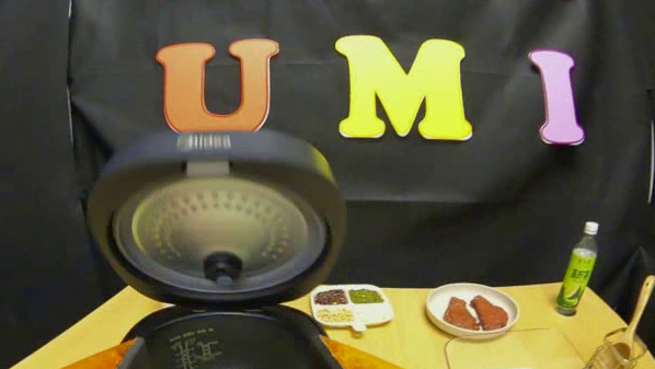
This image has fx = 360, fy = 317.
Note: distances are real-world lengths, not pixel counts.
[request] What is the distance between the spot at (53, 108) and the spot at (410, 228), measured point to point?
[reply] ~961 millimeters
[request] What is the distance between the spot at (432, 207) and the spot at (71, 219), measured point to point?
[reply] ~923 millimeters
[request] What is the distance between the spot at (492, 207) and the spot at (92, 27), measured point to point?
[reply] ~1178 millimeters
[request] What distance is the spot at (71, 219) from the camera at?
[reply] ~733 millimeters
[request] what depth is the spot at (391, 188) at
[reply] ~816 millimeters
